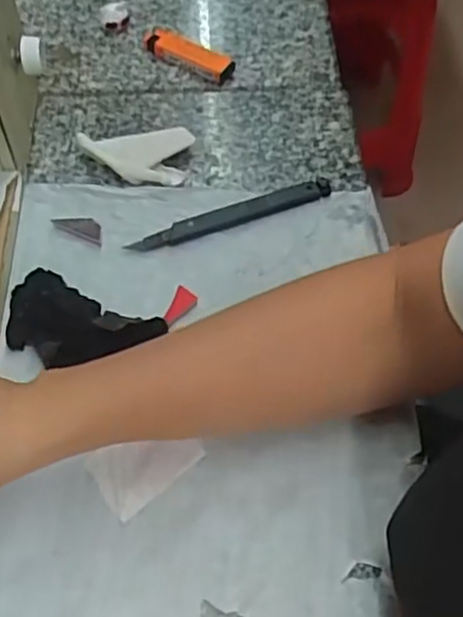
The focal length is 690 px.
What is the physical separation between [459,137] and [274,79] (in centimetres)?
140.4

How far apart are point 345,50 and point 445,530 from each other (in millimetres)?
1196

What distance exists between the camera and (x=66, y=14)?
629 mm

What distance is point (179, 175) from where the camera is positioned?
51.4 centimetres

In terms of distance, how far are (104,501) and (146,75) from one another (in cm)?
36.7

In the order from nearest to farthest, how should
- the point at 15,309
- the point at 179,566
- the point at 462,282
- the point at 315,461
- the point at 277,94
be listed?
the point at 462,282
the point at 179,566
the point at 315,461
the point at 15,309
the point at 277,94

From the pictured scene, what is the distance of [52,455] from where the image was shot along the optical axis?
32.3cm

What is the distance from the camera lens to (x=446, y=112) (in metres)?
1.777

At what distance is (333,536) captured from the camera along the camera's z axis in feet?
1.231

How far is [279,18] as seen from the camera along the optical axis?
633 millimetres

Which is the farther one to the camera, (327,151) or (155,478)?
(327,151)

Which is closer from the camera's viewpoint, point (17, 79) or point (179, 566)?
point (179, 566)

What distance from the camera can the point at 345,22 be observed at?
1205mm

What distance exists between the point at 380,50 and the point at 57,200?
1103mm

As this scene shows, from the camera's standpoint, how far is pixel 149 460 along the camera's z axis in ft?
1.275

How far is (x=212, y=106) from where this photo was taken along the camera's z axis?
22.00 inches

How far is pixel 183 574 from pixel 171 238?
8.81 inches

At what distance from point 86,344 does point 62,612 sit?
0.152m

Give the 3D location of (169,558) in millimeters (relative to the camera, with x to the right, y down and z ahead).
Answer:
(-33, 132, 360)

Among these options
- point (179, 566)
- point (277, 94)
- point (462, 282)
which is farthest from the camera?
point (277, 94)

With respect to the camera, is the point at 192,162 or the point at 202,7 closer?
the point at 192,162

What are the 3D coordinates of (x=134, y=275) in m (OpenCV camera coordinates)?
(-0.066, -0.022, 0.467)

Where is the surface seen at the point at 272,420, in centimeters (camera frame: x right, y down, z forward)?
(2.1, 5.9, 36.4)
